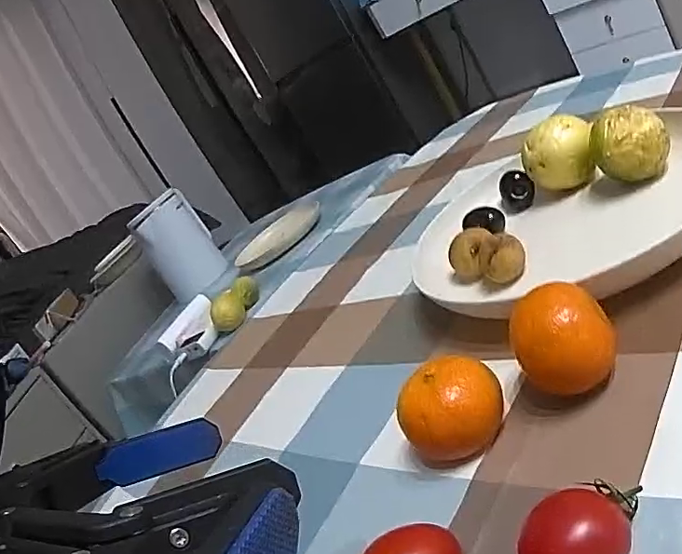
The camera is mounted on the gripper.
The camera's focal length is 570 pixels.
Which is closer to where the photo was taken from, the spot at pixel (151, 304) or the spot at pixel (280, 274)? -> the spot at pixel (280, 274)
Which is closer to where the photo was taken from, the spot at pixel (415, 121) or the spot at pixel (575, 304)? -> the spot at pixel (575, 304)
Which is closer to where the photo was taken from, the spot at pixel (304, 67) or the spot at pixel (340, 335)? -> the spot at pixel (340, 335)
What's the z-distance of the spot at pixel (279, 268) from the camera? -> 0.991 m
